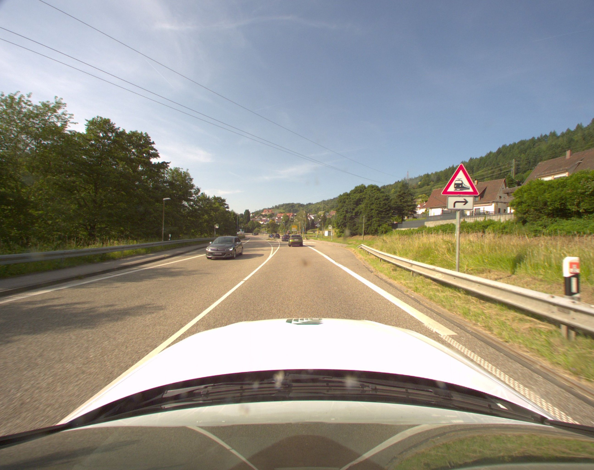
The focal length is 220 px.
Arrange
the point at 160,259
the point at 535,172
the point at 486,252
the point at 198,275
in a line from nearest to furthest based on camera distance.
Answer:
1. the point at 486,252
2. the point at 198,275
3. the point at 160,259
4. the point at 535,172

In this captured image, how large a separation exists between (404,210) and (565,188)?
44943mm

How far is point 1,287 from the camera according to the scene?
6021 millimetres

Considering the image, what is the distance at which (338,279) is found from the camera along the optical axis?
297 inches

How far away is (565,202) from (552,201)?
36.5 inches

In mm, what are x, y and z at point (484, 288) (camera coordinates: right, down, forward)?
(3243, 954, 3941)

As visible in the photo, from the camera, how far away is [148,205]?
929 inches

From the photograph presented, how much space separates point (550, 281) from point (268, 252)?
54.4ft

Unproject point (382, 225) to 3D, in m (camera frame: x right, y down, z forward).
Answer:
(23.32, -2.37, 63.73)

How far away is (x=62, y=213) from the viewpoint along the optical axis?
1714 centimetres

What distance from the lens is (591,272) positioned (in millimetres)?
4194

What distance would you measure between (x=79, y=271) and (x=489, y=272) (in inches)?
550

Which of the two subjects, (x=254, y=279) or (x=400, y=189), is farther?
(x=400, y=189)

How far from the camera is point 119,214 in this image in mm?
20317

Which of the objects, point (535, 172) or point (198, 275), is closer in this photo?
point (198, 275)

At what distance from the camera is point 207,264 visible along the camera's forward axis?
1181 cm

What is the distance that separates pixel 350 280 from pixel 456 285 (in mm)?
3141

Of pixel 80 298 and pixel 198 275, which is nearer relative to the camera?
pixel 80 298

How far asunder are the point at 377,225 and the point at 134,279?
6465 cm

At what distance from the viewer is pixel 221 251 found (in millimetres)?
14717

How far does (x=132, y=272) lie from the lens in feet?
30.7

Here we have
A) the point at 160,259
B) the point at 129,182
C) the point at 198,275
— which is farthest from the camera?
the point at 129,182

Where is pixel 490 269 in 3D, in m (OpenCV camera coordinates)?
(5.50, 1.01, 6.45)
